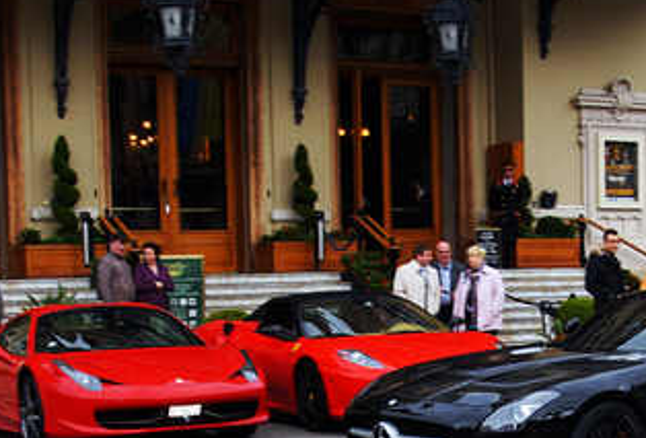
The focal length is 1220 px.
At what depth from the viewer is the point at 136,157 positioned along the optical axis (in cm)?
2065

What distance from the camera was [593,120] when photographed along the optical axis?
22.4 m

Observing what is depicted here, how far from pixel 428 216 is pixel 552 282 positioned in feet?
10.7

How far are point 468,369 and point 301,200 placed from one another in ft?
42.0

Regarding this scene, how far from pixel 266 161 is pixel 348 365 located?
33.2 ft

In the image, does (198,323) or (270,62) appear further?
(270,62)

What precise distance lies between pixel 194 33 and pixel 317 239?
5.01 m

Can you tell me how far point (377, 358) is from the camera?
36.8ft

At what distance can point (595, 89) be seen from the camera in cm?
2247

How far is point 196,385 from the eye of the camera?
1028 cm

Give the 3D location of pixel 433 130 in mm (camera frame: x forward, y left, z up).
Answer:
(23114, -2098, 1684)

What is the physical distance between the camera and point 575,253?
21.1 metres

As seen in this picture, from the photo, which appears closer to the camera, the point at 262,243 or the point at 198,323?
the point at 198,323

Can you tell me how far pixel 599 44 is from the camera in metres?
22.5

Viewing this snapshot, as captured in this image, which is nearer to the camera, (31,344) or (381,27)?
(31,344)

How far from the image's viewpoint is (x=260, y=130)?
826 inches

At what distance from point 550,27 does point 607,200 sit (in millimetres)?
3349

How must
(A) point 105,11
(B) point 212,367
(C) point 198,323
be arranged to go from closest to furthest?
(B) point 212,367, (C) point 198,323, (A) point 105,11

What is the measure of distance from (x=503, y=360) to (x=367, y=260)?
10.8 meters

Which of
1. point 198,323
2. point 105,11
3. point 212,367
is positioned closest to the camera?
point 212,367

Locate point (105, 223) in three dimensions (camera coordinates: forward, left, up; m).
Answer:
(19.41, 3.45, -0.07)

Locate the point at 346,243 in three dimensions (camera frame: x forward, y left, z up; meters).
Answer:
(20.70, -0.41, -0.42)

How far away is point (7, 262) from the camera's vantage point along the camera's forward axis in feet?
62.8
